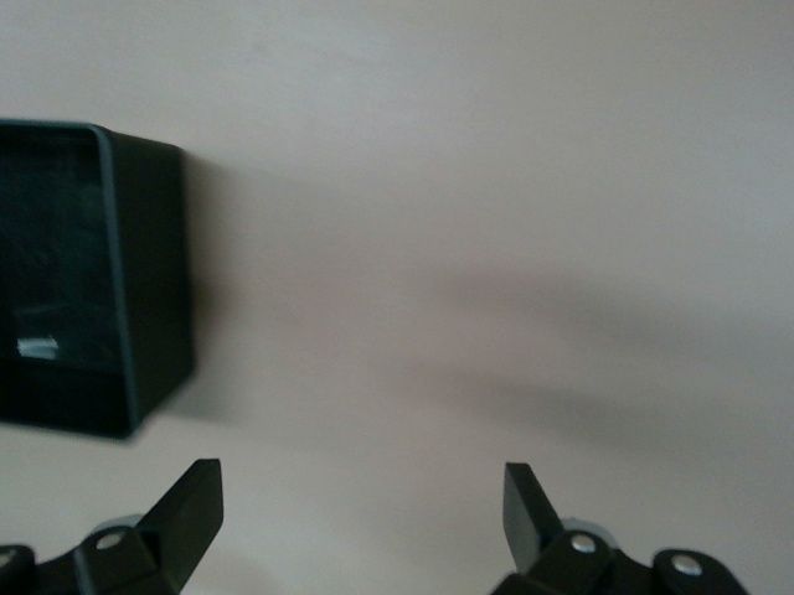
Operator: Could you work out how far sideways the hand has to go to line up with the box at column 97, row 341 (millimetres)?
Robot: 281 mm to the left.
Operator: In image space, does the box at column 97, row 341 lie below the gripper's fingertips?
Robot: No.
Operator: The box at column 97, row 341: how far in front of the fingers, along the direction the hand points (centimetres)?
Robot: 30.2 cm.
